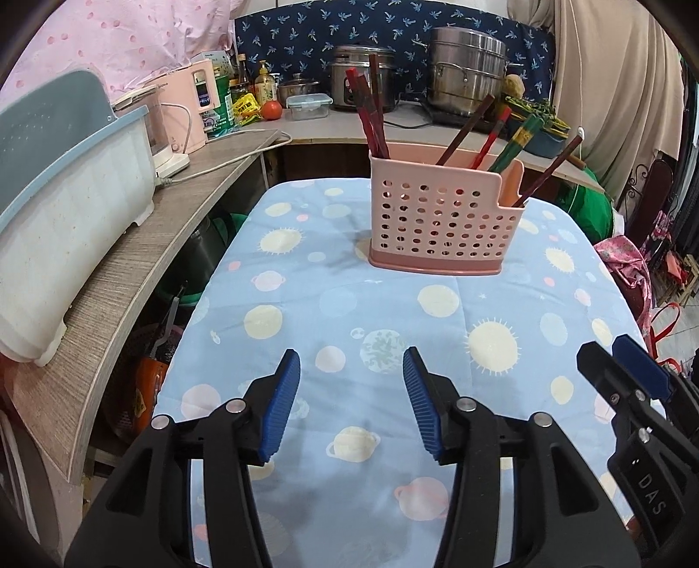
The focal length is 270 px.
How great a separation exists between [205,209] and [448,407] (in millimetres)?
411

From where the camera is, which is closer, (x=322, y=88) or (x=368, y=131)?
(x=368, y=131)

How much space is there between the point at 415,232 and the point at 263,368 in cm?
22.4

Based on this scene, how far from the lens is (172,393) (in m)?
0.226

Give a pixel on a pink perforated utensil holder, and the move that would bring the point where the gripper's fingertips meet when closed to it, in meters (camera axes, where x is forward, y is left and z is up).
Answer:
(441, 227), offset (0.156, -0.104, 0.098)

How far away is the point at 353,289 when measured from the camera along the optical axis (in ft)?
1.057

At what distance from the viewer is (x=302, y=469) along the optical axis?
0.187m

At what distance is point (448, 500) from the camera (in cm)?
16.0

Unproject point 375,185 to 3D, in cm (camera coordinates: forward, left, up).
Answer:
(26.9, -2.7, 10.2)

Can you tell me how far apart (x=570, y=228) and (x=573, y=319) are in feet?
0.912

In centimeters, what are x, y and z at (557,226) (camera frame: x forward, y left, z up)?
(42.0, -42.2, 11.7)

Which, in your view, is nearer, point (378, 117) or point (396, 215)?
point (378, 117)

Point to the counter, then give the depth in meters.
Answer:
(226, 161), 0.451 meters

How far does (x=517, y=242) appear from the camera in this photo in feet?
1.232

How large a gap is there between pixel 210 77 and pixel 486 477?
806 millimetres

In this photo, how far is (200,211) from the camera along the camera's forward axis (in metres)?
0.346

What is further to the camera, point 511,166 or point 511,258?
point 511,258

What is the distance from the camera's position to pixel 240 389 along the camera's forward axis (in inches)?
9.31

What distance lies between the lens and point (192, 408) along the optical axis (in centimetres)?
21.8
